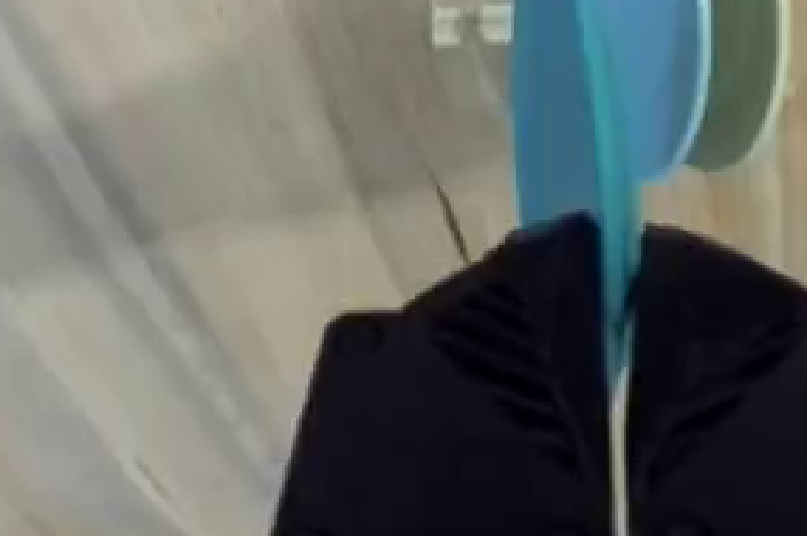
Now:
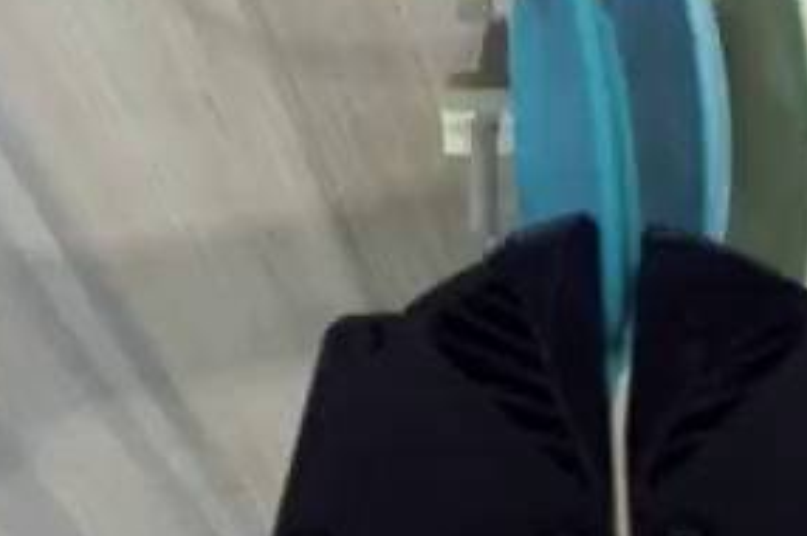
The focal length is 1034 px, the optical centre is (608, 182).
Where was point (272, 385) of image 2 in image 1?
[268, 262]
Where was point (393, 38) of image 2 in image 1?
out of view
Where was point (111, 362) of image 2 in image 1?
[122, 255]
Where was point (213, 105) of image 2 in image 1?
[225, 14]
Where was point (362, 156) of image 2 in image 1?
[355, 53]
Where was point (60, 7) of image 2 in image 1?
out of view
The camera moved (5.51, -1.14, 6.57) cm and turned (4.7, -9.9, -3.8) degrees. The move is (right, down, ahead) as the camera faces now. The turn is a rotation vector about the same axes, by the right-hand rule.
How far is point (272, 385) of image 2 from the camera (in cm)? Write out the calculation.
Same point in image 1: (268, 262)
Lens distortion: small
With the camera's turn undone = (268, 262) rotated by (-4.7, 9.9, 3.8) degrees = (448, 327)
Shift in x = 448 - 272 = 176 px
Pixels from centre = 448 - 608 = -160 px
Depth = (focal length * move right - pixels from centre * move ahead) / shift = (1034 * 5.51 - (-160) * 6.57) / 176 = (5697.34 - (-1051.2)) / 176 = 6748.54 / 176 = 38.3 cm
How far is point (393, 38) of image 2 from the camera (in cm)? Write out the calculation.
Same point in image 1: out of view, so can't triangulate
Estimated depth ≈ 31.0 cm
